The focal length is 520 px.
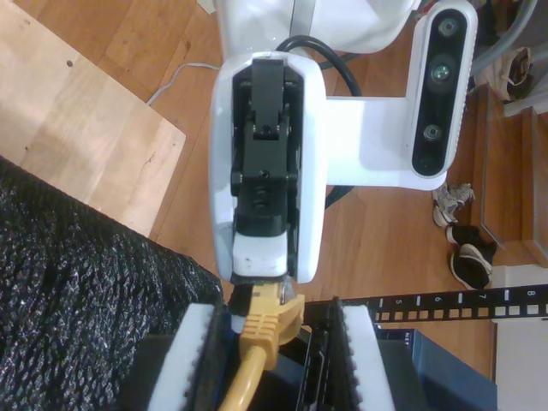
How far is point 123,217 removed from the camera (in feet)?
2.159

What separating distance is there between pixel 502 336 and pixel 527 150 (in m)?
1.299

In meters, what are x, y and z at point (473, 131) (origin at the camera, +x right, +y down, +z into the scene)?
(1.353, -0.503, 3.669)

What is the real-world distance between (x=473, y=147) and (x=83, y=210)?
347.0 cm

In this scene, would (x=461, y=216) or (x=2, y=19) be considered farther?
(x=461, y=216)

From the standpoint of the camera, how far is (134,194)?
675mm

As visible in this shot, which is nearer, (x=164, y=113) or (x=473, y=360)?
(x=164, y=113)

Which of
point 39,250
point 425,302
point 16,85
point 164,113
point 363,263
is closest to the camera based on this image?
point 39,250

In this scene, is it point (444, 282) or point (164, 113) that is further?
point (444, 282)

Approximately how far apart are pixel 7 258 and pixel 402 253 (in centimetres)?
254.2

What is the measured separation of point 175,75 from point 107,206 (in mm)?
1272

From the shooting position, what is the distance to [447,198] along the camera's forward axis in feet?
10.818

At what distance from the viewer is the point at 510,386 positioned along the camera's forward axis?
128.82 inches

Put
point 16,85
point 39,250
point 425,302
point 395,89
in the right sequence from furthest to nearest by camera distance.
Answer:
point 395,89 → point 16,85 → point 425,302 → point 39,250

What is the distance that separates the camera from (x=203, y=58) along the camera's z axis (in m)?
1.946

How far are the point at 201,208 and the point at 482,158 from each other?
2.364 m

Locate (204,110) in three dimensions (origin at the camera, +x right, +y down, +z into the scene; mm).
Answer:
(-277, -337, 1903)

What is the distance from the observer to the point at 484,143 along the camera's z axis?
3.566 meters

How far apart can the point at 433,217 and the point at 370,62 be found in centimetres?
101.7

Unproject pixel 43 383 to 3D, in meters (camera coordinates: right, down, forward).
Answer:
(-0.208, 0.158, 0.461)

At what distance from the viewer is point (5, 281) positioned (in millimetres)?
447

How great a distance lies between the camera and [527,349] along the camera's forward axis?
3320 millimetres

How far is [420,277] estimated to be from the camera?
293.6 centimetres
